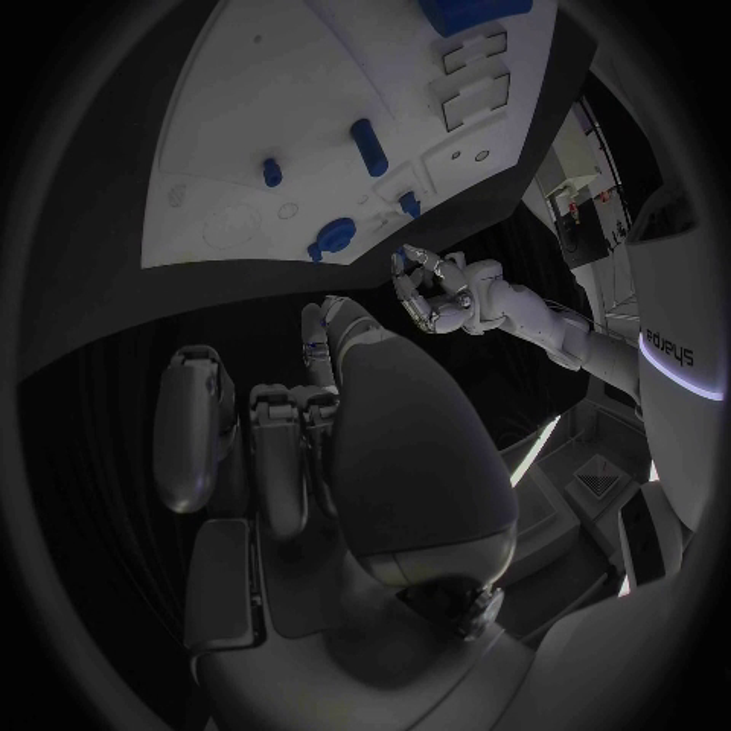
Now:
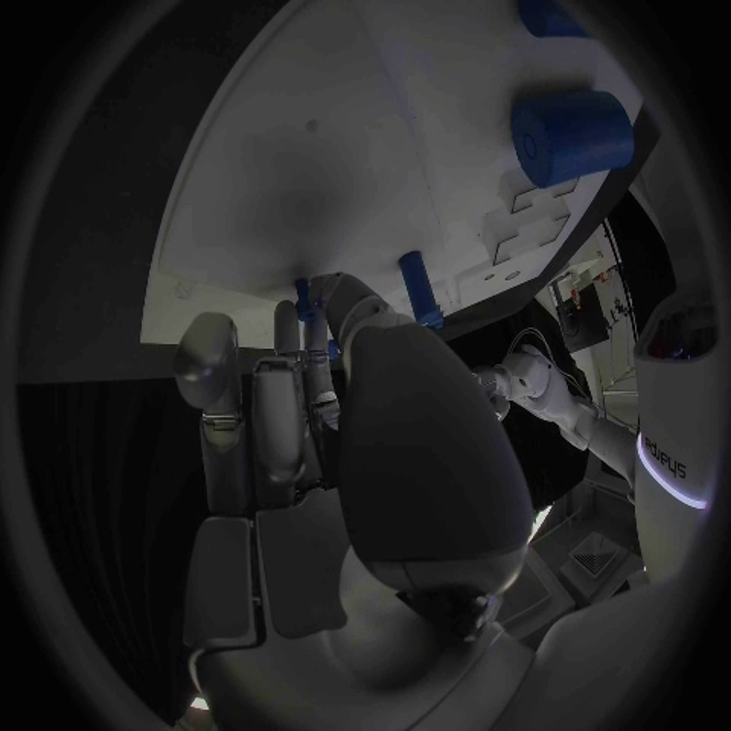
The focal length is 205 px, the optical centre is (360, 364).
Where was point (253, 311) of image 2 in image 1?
[236, 211]
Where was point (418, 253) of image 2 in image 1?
[366, 121]
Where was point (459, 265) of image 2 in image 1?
[420, 143]
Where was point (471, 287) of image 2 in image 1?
[440, 168]
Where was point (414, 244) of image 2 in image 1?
[361, 113]
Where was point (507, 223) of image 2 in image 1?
[446, 84]
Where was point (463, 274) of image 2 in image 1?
[428, 153]
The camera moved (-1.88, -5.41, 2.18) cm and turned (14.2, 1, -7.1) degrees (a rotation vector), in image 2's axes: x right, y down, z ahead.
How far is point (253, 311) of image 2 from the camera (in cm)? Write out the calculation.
Match in image 1: (236, 211)
Lens distortion: too large to triangulate
Estimated depth ≈ 15.2 cm
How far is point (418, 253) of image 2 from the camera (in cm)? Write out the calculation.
Match in image 1: (366, 121)
Lens distortion: too large to triangulate
Estimated depth ≈ 12.2 cm
